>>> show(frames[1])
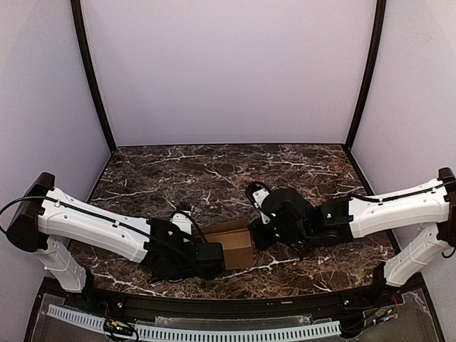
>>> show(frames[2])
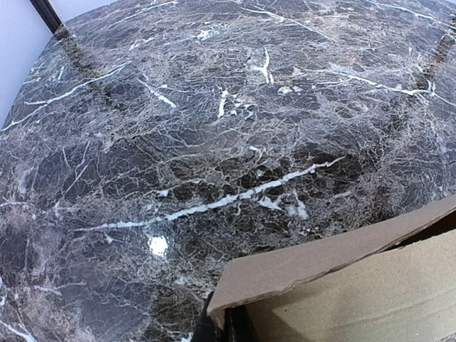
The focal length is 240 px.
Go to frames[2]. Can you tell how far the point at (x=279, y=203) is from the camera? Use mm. 206 millimeters
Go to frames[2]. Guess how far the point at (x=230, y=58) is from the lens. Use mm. 289 millimeters
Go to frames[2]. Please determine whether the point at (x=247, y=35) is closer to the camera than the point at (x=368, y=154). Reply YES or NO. NO
